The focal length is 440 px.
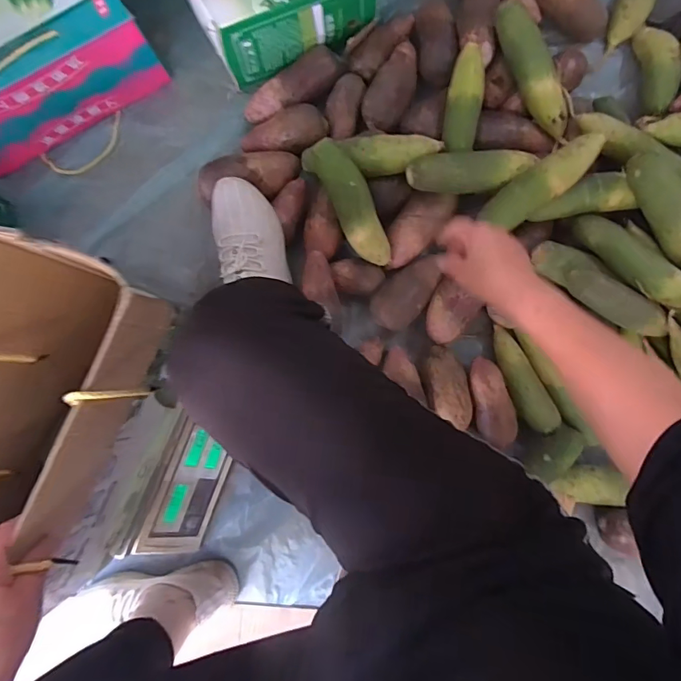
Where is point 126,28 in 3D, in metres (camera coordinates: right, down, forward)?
(-0.315, -0.466, 0.661)

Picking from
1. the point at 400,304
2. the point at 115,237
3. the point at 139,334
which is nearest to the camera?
the point at 139,334

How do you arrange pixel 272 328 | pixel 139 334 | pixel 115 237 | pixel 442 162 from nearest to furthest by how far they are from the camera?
pixel 272 328 → pixel 139 334 → pixel 442 162 → pixel 115 237

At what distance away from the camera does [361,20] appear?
710 millimetres

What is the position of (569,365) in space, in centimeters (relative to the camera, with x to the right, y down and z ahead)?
(18.2, 1.9, 33.8)

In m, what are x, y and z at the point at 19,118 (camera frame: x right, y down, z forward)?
(-0.495, -0.347, 0.710)

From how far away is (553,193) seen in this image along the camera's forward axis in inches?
24.48

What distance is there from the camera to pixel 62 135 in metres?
0.771

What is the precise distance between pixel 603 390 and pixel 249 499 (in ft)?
1.863

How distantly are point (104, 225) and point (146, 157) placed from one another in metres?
0.136

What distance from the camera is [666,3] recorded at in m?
0.749

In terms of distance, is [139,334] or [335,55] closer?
[139,334]

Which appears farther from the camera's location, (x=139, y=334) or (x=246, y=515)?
(x=246, y=515)

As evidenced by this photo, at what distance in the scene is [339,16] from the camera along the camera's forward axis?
68.7 cm

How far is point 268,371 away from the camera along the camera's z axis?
0.338 metres

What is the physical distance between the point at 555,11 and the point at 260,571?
1.065m

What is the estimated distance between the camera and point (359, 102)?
28.35 inches

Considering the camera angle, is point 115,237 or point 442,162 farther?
point 115,237

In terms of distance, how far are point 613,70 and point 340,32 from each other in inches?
19.95

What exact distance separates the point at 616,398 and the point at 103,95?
862 millimetres

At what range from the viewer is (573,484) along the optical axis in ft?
2.148

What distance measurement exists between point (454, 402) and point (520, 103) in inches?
20.52

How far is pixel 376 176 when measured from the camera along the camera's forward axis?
2.223ft
